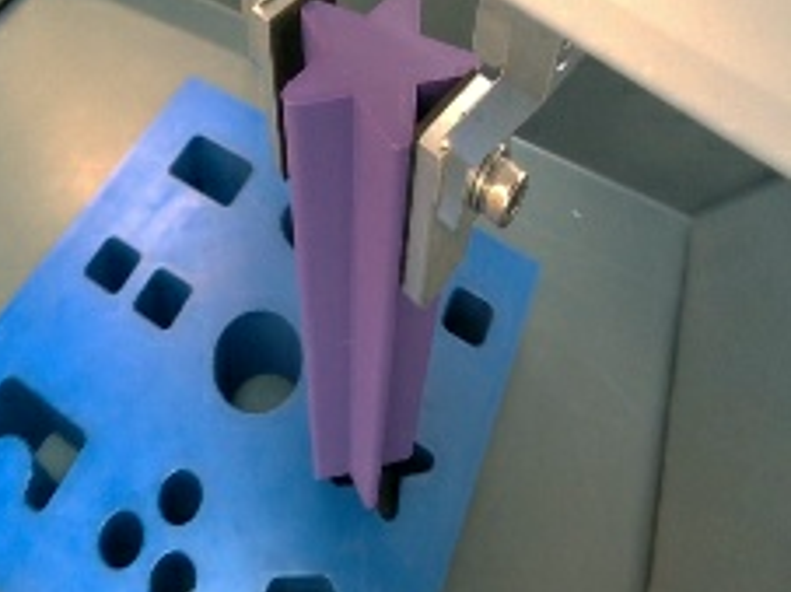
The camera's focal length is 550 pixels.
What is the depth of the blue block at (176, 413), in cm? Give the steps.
Real size ≈ 22.7 cm
Edges: (1, 318), (447, 561)
Size in the image = √((447 − 1)² + (561 − 318)²) = 508 px
Depth = focal length × real size ÷ size in the image = 550 × 22.7 ÷ 508 = 24.6 cm
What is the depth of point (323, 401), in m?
0.179
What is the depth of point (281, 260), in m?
0.287
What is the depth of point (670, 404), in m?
0.311
